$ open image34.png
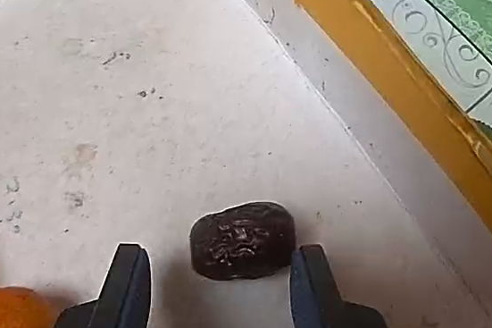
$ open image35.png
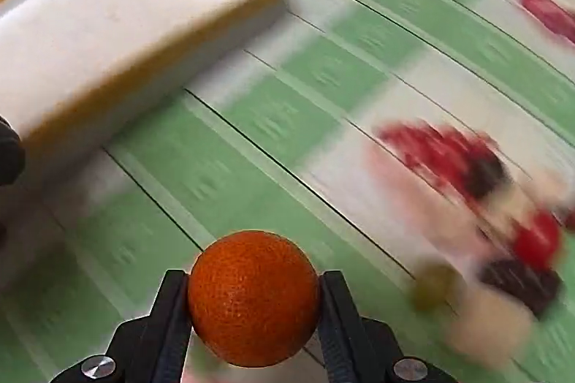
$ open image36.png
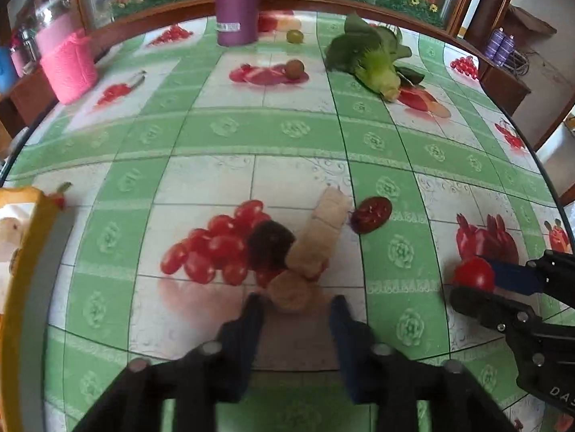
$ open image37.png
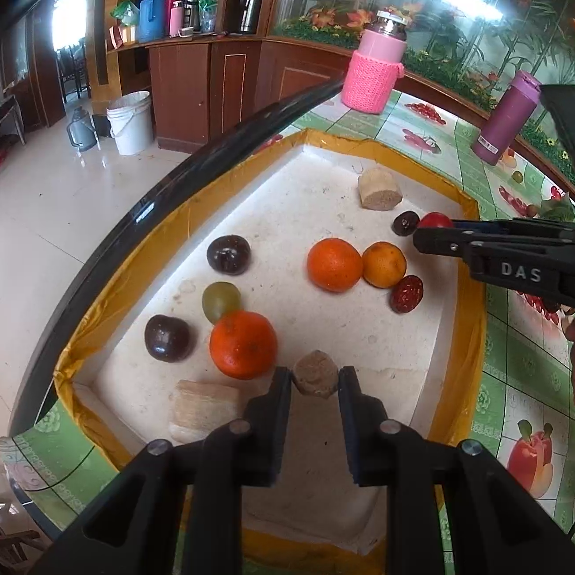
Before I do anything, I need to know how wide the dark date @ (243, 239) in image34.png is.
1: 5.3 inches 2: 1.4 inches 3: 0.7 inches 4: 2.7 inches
3
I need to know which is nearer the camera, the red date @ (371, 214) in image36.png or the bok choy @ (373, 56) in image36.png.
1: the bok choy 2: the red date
2
